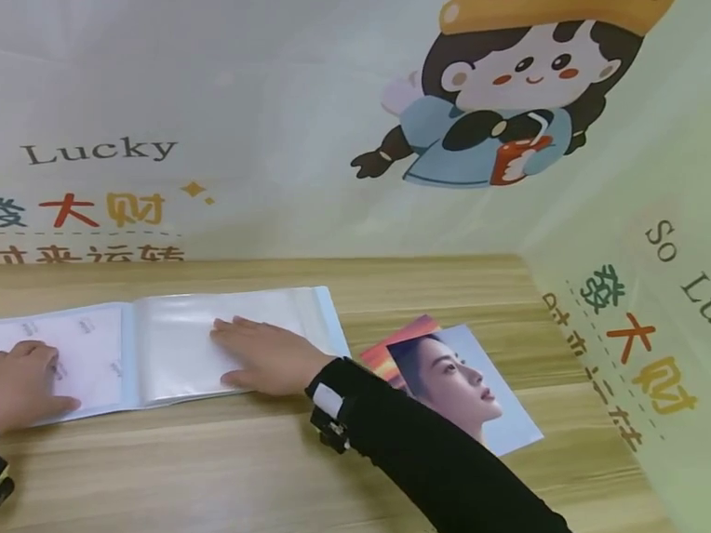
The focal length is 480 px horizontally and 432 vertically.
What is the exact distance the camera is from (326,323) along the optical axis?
623mm

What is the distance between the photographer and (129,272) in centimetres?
61.3

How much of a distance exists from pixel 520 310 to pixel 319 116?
0.45 m

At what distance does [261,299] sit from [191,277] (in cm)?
10.4

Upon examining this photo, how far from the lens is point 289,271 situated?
2.214 feet

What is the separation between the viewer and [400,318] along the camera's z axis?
66.0cm

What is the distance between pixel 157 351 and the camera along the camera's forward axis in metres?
0.53

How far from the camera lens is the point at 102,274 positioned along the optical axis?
1.967ft

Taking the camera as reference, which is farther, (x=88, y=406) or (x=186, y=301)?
(x=186, y=301)

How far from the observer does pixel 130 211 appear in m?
0.54

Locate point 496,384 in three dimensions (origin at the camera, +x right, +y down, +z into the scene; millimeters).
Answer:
(177, 166, 628)

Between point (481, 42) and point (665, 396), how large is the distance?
0.46m

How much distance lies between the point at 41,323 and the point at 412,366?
0.45 m

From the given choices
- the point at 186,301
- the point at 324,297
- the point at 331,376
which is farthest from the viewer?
the point at 324,297

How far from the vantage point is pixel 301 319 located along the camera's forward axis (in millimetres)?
614

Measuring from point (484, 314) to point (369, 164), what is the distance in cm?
31.4

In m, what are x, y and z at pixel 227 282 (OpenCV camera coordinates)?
(-0.172, 0.024, 0.632)

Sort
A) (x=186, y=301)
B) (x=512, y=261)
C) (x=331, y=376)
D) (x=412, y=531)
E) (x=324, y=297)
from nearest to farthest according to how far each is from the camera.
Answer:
(x=331, y=376) < (x=412, y=531) < (x=186, y=301) < (x=324, y=297) < (x=512, y=261)

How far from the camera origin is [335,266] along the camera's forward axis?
70.1 cm

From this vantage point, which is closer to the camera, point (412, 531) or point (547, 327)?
point (412, 531)

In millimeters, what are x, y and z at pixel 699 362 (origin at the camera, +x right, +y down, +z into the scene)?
(347, 108, 515)

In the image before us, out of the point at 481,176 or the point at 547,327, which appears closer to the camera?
the point at 481,176

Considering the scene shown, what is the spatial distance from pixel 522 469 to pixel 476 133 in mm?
422
